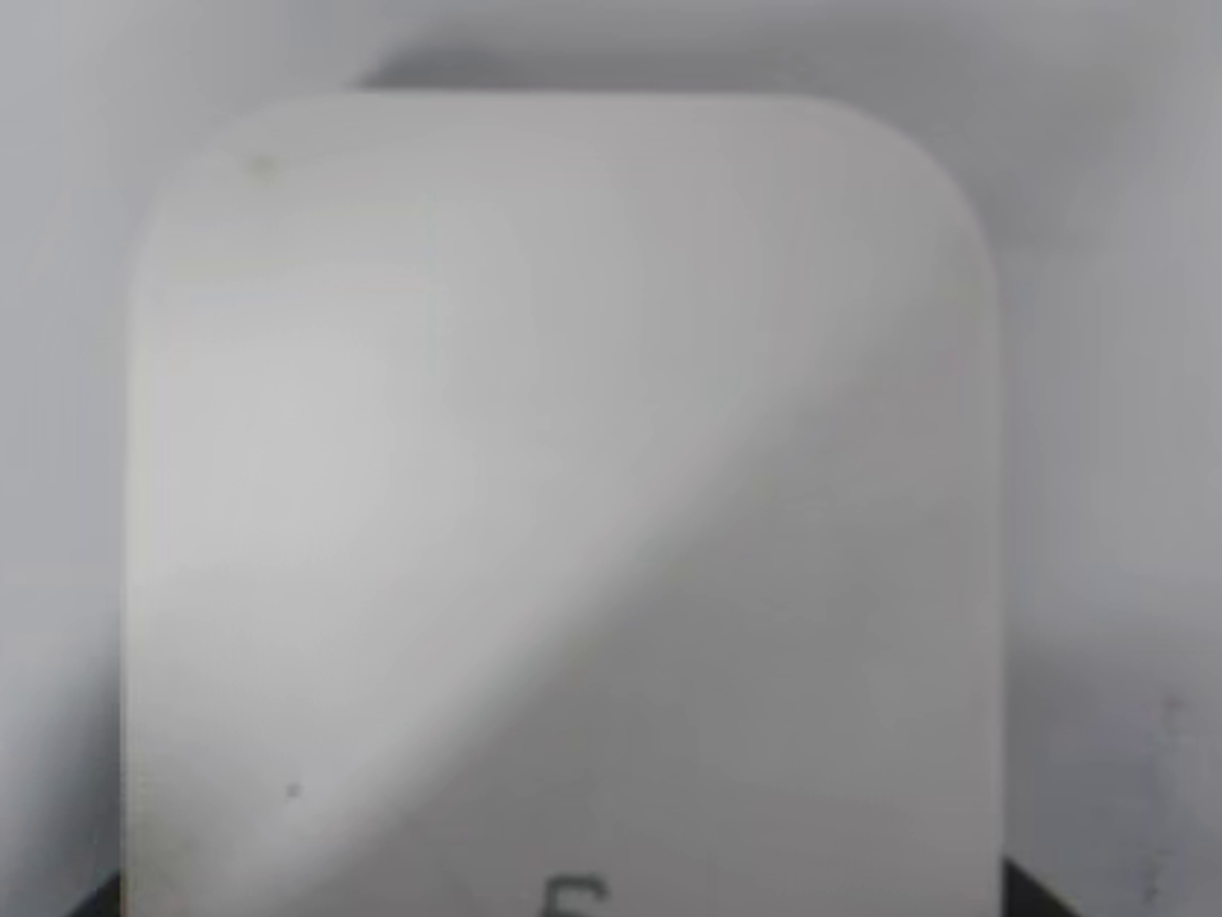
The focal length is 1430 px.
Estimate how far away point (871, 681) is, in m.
0.099
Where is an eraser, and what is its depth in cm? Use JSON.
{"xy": [558, 766], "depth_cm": 9.9}
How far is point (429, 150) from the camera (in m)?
0.098
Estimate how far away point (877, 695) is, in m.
0.099
